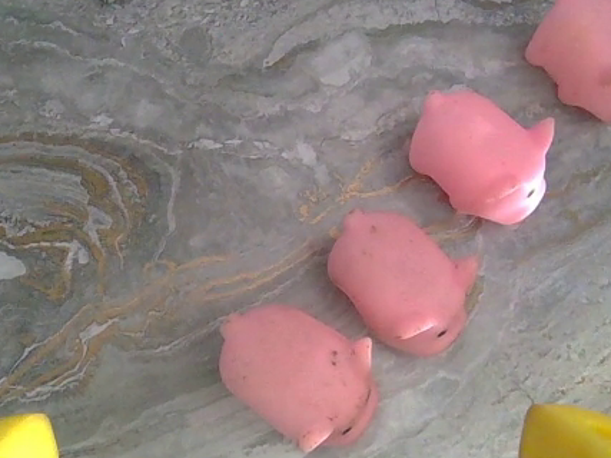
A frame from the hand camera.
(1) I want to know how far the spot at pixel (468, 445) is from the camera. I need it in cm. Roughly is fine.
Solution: 18 centimeters
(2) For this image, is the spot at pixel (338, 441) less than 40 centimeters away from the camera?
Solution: Yes
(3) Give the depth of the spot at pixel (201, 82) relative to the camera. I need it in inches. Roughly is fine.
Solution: 7 inches
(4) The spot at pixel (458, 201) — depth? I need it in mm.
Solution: 182 millimeters
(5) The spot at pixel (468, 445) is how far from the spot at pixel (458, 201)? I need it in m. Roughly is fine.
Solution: 0.08 meters
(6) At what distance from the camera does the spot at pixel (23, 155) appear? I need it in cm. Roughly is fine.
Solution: 16 centimeters
